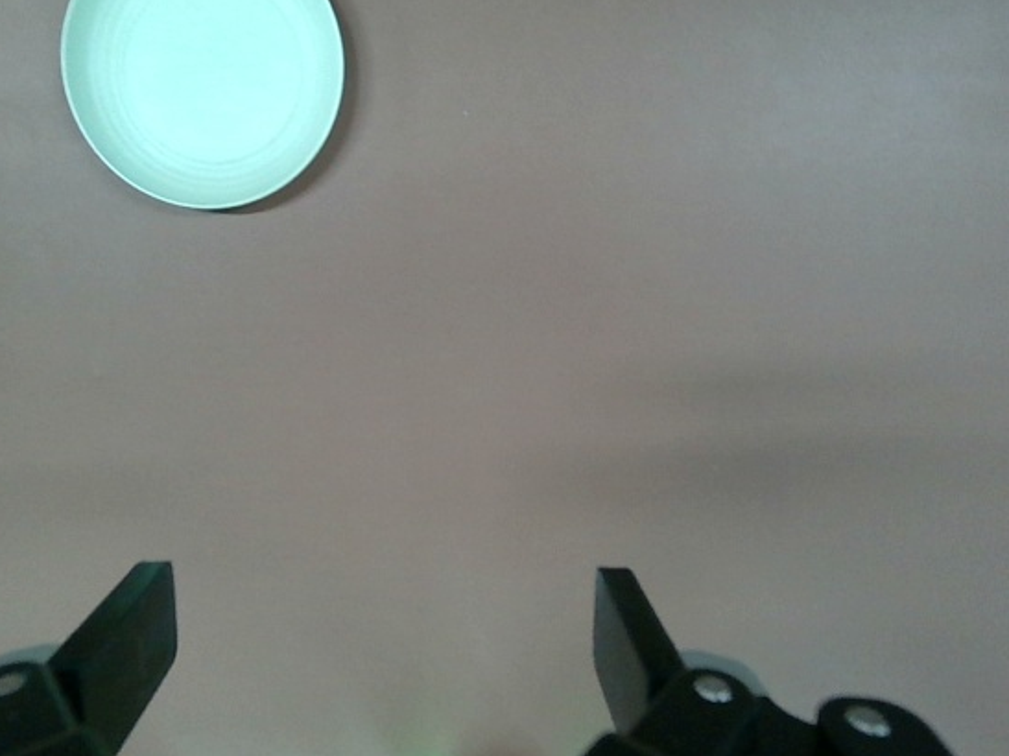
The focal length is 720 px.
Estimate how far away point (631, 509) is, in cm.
64.3
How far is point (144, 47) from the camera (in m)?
0.584
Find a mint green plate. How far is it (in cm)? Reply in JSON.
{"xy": [201, 48], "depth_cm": 58.4}
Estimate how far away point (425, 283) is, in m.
0.615
